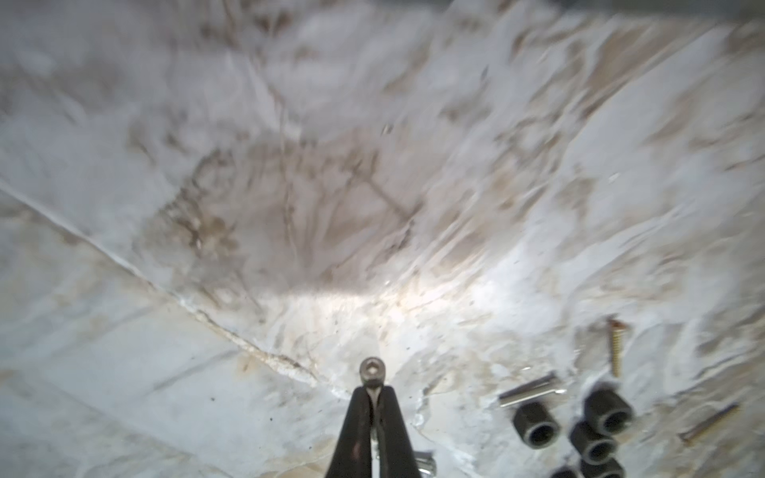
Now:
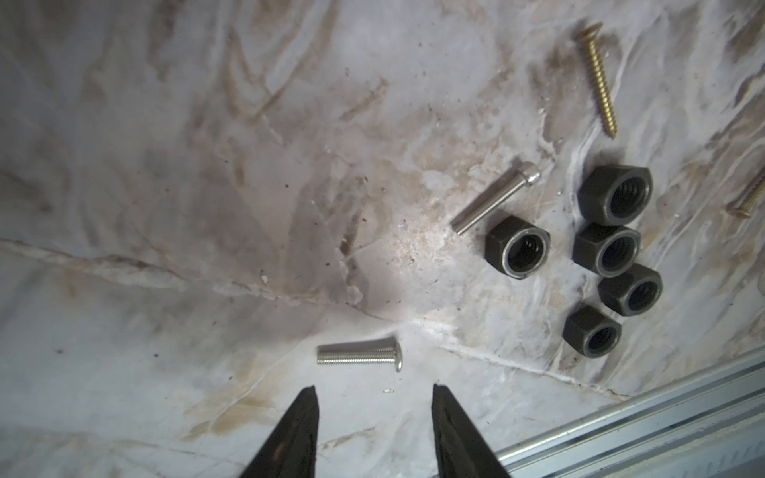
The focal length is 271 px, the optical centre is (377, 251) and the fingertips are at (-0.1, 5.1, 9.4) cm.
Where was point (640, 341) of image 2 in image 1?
out of view
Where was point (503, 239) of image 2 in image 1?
[530, 422]
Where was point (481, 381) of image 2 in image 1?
out of view
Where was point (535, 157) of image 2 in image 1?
[563, 374]
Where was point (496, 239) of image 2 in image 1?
[526, 419]
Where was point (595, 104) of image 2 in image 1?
[609, 355]
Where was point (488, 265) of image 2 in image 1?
[512, 427]
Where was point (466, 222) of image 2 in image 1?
[509, 400]
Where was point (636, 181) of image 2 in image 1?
[623, 415]
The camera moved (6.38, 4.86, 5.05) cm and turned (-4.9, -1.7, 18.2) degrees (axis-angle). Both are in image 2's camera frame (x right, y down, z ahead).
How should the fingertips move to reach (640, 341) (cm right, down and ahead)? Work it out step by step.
Same point in image 1: out of view, so can't triangulate
Estimated depth ≈ 15.3 cm
Right of the camera ≈ 15.0 cm
Down from the camera ≈ 4.8 cm
From the fingertips = (right, down, depth) - fingertips = (15.0, 4.8, 15.3) - (-0.1, 5.1, 9.4) = (15.1, -0.3, 5.9) cm
Between the fingers? no
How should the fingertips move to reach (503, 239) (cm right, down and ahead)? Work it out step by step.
Same point in image 1: (530, 422)
Lens distortion: small, but non-square pixels can throw off triangulation
Estimated depth ≈ 10.3 cm
Right of the camera = (x - centre x) * depth / focal length = (503 - 377) * 10.3 / 271 = 4.8 cm
Down from the camera = (y - centre y) * depth / focal length = (239 - 251) * 10.3 / 271 = -0.5 cm
From the fingertips = (right, down, depth) - fingertips = (4.8, -0.5, 10.3) - (-0.1, 5.1, 9.4) = (4.9, -5.6, 0.9) cm
Between the fingers? no
